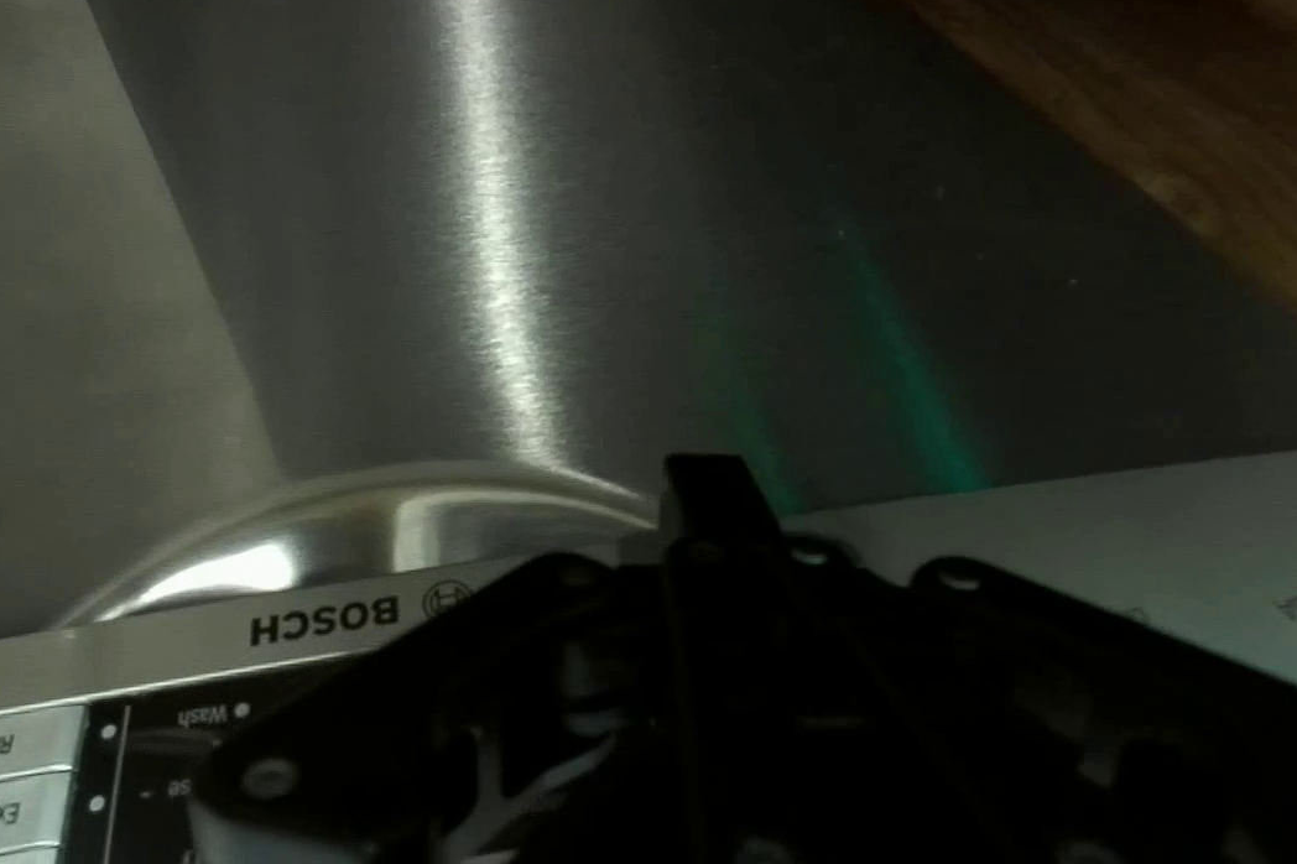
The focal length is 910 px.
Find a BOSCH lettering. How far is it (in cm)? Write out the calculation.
Location: (285, 626)
Edges: (251, 631), (398, 609)
Size in pixels = √((398 - 251)² + (631 - 609)²) = 149 px
True size ≈ 3.4 cm
Distance from the camera = focal length · true size / size in pixels = 910 · 3.4 / 149 = 20.8 cm
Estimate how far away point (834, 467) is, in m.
0.253
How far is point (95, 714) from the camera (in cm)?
19.7
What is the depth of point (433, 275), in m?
0.339
